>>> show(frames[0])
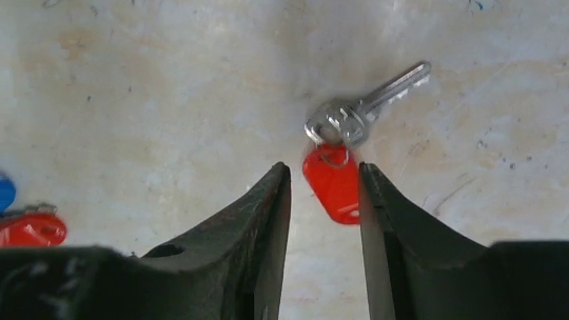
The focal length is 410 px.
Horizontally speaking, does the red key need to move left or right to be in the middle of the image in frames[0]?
right
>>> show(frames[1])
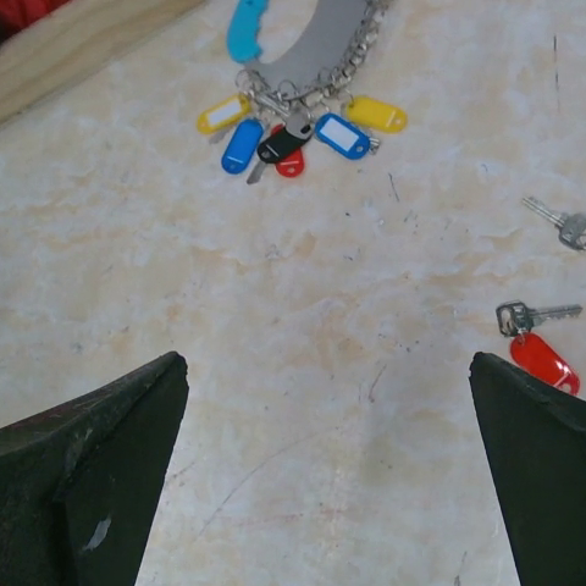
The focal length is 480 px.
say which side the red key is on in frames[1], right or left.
right
